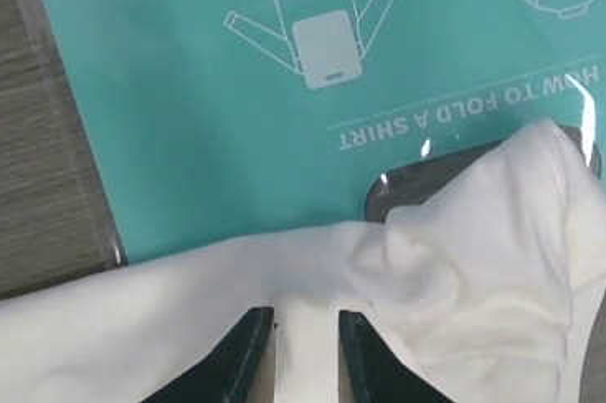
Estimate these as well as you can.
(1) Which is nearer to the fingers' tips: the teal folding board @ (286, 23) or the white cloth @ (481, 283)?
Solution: the white cloth
